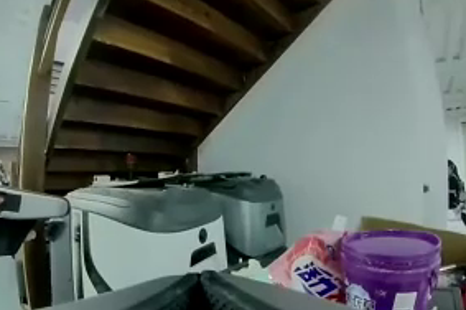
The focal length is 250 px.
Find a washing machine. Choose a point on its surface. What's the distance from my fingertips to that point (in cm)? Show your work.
Where the fingertips would meet: at (188, 271), depth ≈ 10.7 cm
Washing machine: at (152, 231), depth ≈ 70.0 cm
Ahead = object depth − fingertip depth = 70.0 − 10.7 = 59.3 cm
Right of the fingertips ≈ -14.3 cm
Down from the fingertips ≈ 17.2 cm
Straight-line distance = √(ahead² + right² + down²) = √(59.3² + (-14.3)² + 17.2²) = 63.4 cm
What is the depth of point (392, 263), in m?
0.277
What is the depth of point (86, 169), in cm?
180.3
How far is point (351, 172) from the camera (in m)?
1.365
